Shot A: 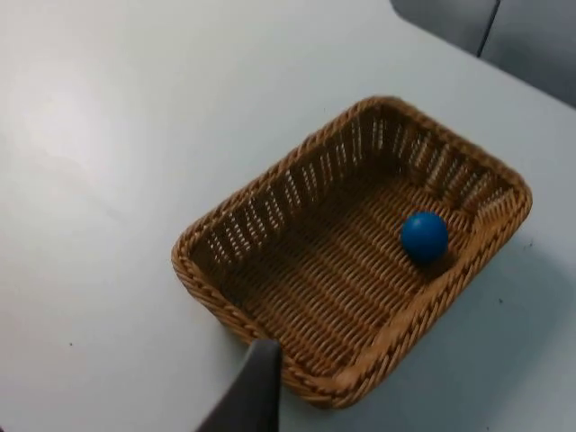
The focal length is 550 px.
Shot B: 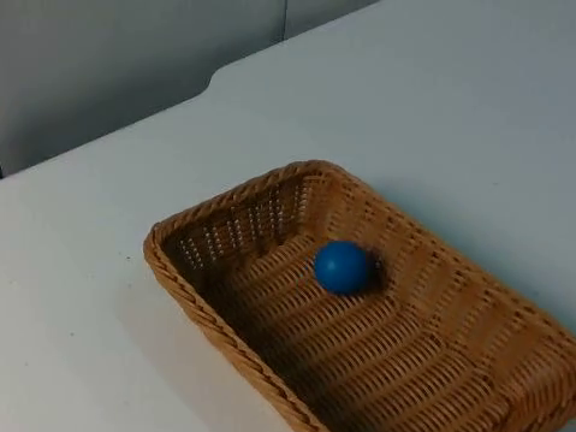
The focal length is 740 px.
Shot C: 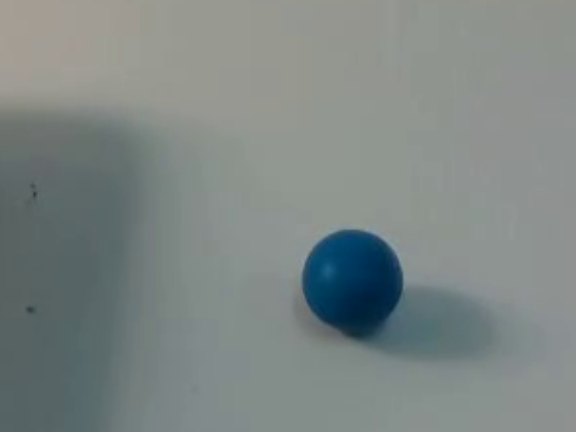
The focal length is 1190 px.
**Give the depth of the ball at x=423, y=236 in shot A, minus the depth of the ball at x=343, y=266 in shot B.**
-4.2 inches.

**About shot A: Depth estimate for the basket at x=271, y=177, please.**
19.6 inches.

